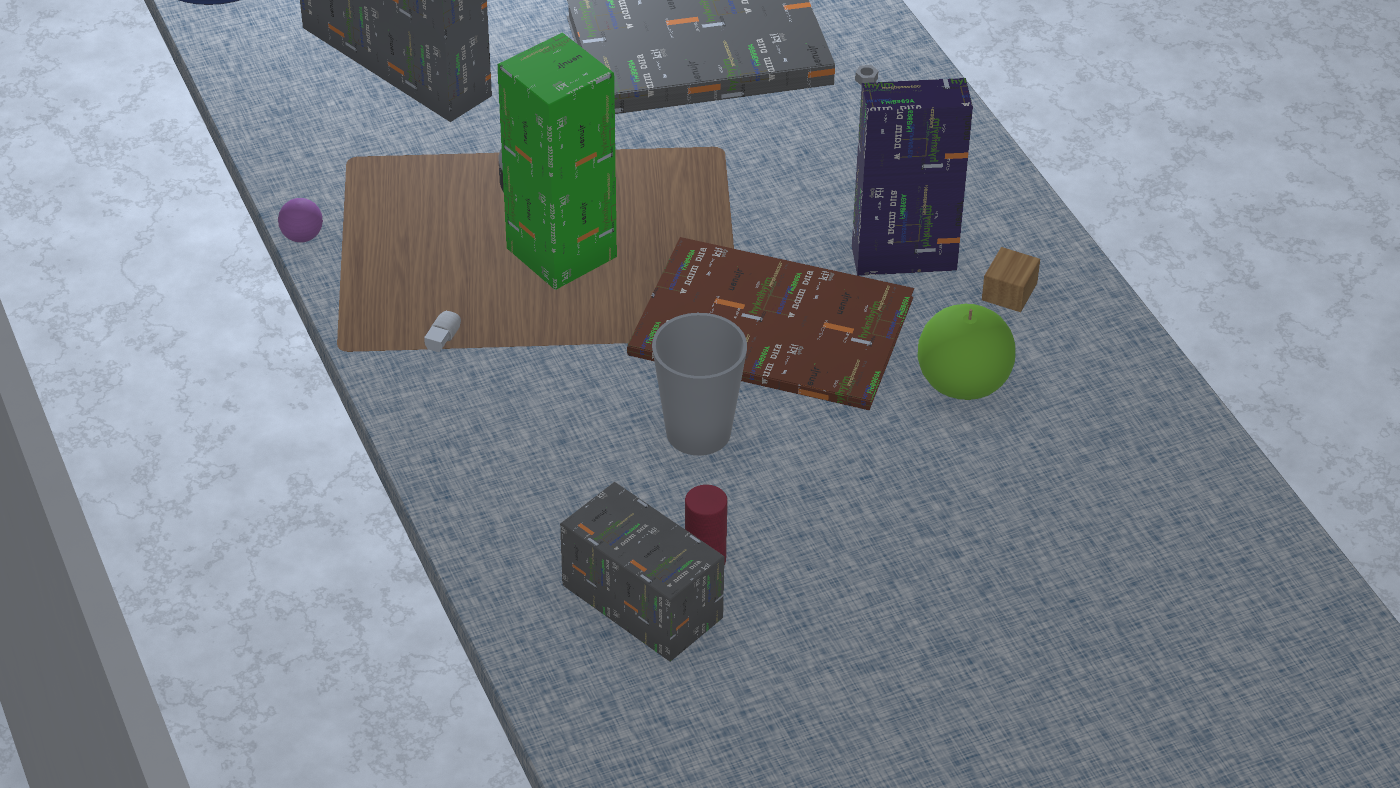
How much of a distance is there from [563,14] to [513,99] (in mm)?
407

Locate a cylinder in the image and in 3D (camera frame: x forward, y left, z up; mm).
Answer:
[707, 516], at (2263, -6, -96)

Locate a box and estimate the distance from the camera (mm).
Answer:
(911, 175), 2488 mm

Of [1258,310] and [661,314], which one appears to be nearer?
[661,314]

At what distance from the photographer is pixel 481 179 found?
8.711 feet

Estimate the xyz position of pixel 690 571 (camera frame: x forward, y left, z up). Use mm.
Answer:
(2216, 7, -136)

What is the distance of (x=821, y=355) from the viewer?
247.7 centimetres

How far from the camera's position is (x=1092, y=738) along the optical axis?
2.198 m

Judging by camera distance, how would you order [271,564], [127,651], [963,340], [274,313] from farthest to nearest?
[274,313], [271,564], [963,340], [127,651]

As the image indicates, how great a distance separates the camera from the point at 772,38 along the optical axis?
9.083 ft

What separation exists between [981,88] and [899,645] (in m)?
1.622

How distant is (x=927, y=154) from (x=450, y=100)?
48.7 centimetres

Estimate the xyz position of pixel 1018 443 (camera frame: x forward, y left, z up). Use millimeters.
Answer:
(2420, -267, -42)

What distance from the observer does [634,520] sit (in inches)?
88.70

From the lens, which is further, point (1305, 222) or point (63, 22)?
point (63, 22)

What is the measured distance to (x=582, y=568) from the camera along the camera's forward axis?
7.430 feet

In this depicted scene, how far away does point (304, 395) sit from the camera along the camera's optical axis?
3342 mm

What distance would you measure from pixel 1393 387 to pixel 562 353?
1.277 m

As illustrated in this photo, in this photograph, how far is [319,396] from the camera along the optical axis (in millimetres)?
3342
